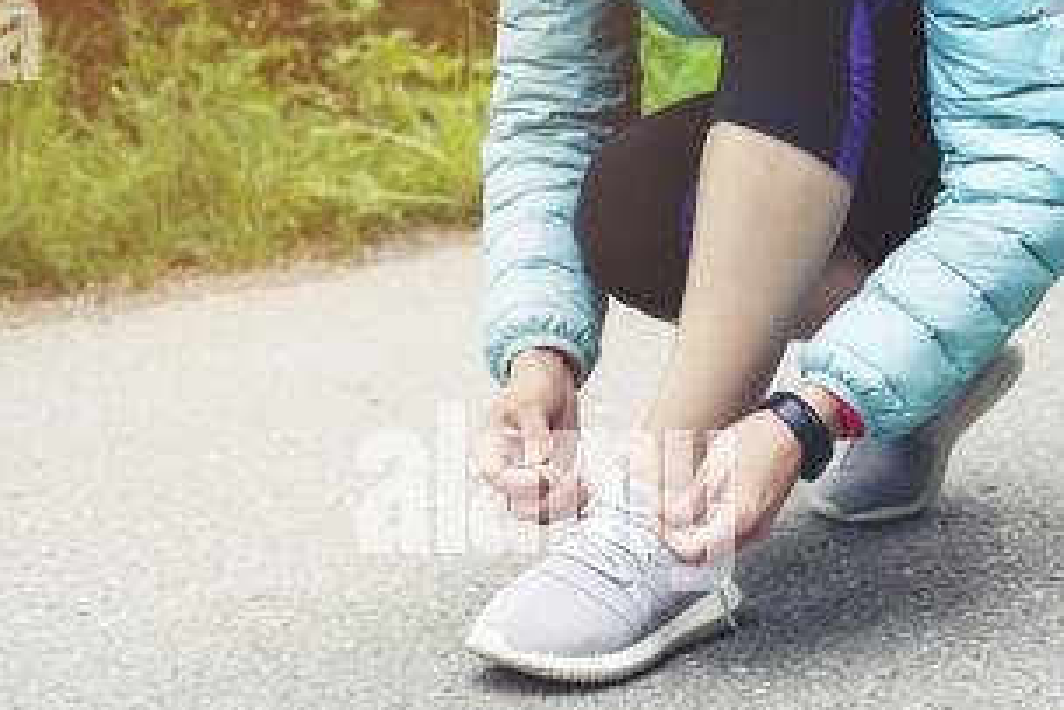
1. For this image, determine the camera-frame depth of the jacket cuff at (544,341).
238.7 cm
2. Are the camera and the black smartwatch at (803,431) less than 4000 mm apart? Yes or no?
Yes
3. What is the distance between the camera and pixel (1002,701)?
221.4 cm
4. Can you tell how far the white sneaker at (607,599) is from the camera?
226.9 cm
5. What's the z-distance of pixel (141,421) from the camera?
320.8 cm
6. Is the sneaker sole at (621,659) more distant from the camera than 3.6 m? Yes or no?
No
